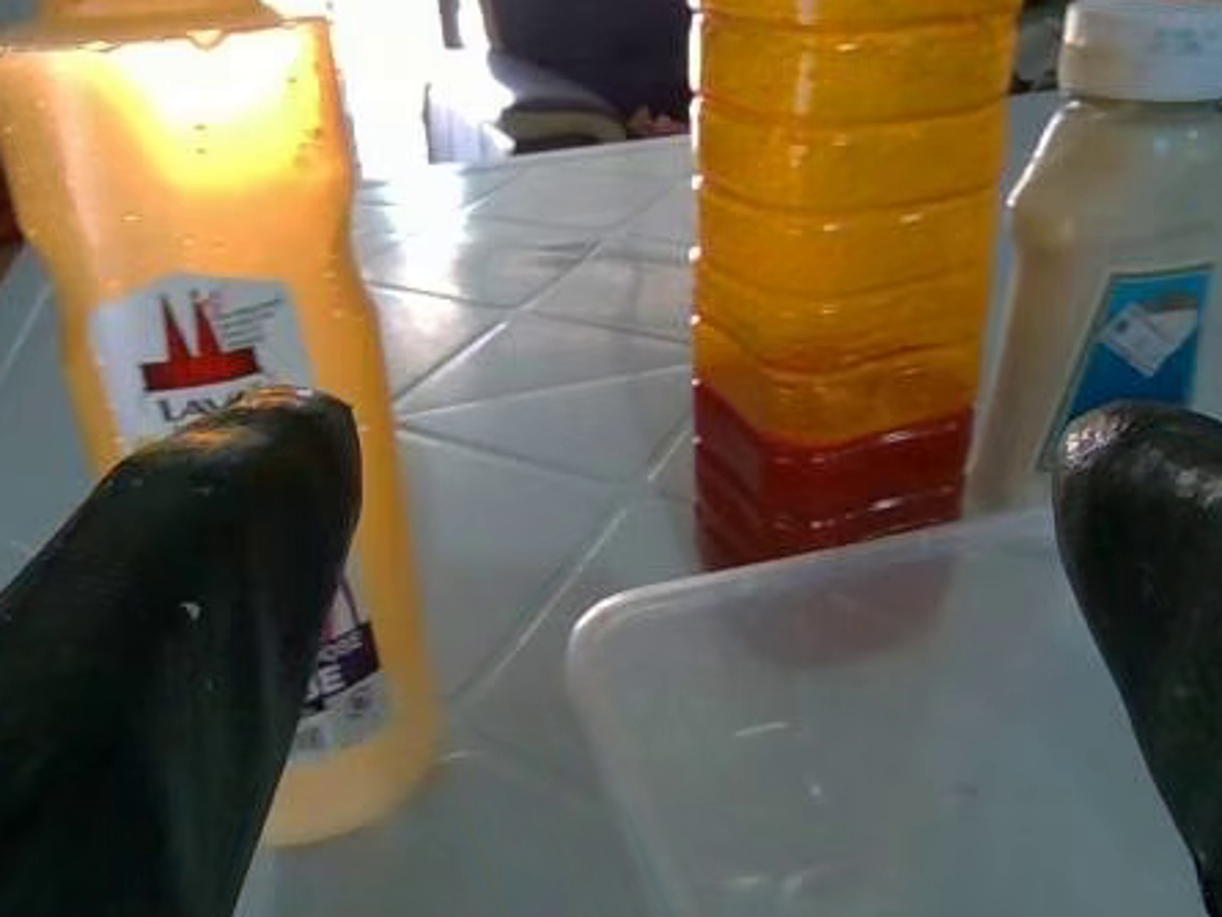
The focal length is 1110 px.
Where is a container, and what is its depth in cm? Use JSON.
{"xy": [171, 124], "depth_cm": 16.7}
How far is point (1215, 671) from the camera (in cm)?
7.4
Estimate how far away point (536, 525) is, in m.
0.329
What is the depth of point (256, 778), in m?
0.077
